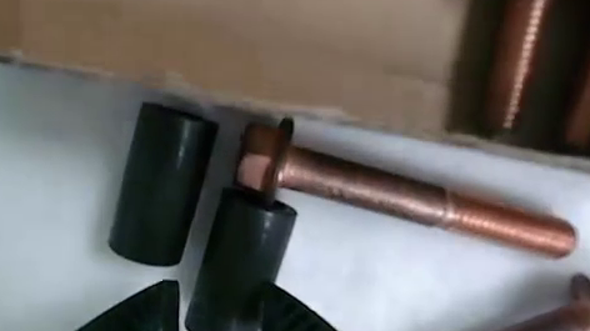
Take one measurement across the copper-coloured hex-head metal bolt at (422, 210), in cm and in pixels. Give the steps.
Physical size ≈ 6.7 cm
Opposite edges: (242, 145), (537, 253)
Apparent size = √((537 − 242)² + (253 − 145)²) = 314 px
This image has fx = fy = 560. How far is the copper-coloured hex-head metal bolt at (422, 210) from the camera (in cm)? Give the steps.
Distance from the camera = focal length × physical size / apparent size = 560 × 6.7 / 314 = 11.9 cm
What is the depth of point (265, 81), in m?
0.124
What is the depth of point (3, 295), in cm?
14.8
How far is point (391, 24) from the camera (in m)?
0.119
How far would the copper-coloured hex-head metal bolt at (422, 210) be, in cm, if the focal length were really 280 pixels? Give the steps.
Distance from the camera = focal length × physical size / apparent size = 280 × 6.7 / 314 = 6.0 cm
